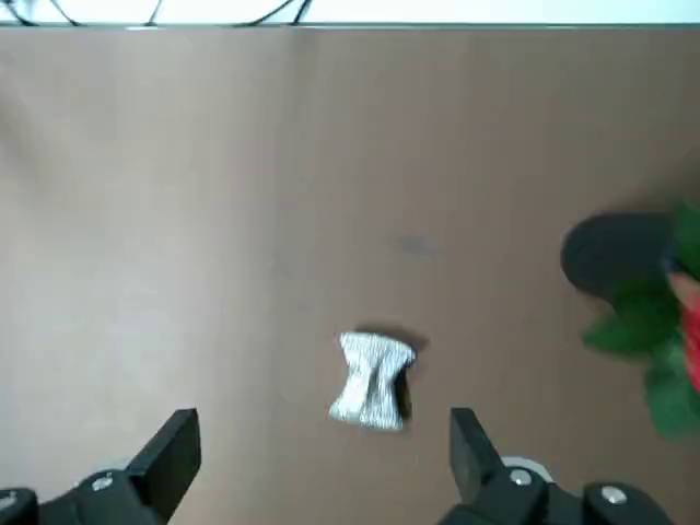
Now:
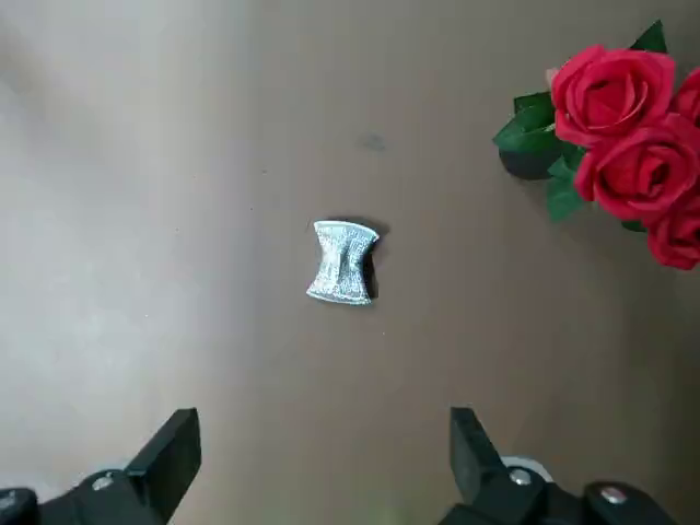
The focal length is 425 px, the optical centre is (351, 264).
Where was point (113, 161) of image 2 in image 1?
[120, 251]
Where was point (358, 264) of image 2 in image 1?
[389, 383]
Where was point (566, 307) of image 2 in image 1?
[642, 448]
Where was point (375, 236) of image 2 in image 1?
[411, 352]
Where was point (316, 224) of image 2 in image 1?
[343, 336]
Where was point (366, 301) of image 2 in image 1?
[398, 424]
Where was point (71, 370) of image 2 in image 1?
[65, 475]
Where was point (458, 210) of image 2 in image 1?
[512, 326]
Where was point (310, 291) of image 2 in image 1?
[332, 409]
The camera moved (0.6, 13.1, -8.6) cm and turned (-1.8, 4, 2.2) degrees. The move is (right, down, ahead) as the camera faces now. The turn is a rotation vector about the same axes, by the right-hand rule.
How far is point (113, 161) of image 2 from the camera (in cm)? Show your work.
Match in image 1: (120, 251)
Lens distortion: small
With the camera's turn undone = (120, 251) rotated by (1.8, -4, -2.2) degrees = (79, 247)
Shift in y = 247 - 161 = 86 px
Pixels from centre = 247 - 264 = -17 px
Depth = (focal length × move down - pixels from centre × move ahead) / shift = (425 × 13.1 - (-17) × (-8.6)) / 86 = (5567.5 - 146.2) / 86 = 5421.3 / 86 = 63.0 cm
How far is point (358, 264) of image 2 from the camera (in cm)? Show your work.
Match in image 1: (389, 383)
Lens distortion: small
With the camera's turn undone = (389, 383) rotated by (1.8, -4, -2.2) degrees = (363, 367)
Shift in y = 367 - 264 = 103 px
Pixels from centre = 367 - 264 = 103 px
Depth = (focal length × move down - pixels from centre × move ahead) / shift = (425 × 13.1 - 103 × (-8.6)) / 103 = (5567.5 - (-885.8)) / 103 = 6453.3 / 103 = 62.7 cm
